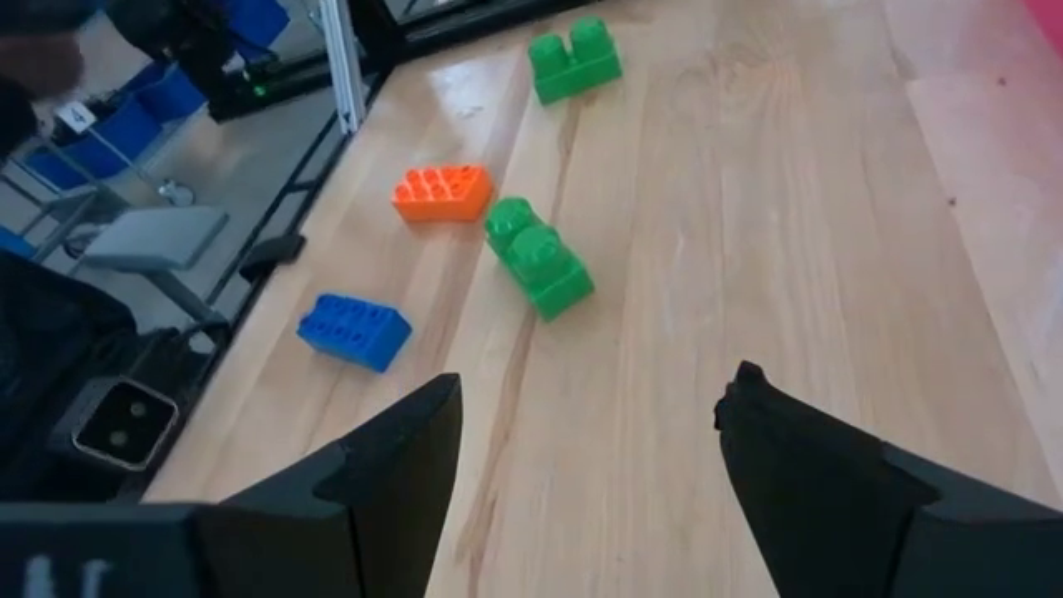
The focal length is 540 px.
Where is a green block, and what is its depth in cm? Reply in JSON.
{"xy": [573, 72], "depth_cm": 37.6}
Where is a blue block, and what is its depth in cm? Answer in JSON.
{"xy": [356, 329], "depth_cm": 29.2}
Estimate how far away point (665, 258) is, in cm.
26.3
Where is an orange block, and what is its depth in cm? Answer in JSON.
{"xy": [440, 193], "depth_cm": 34.2}
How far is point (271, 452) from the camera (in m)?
0.29
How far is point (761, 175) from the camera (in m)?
0.27
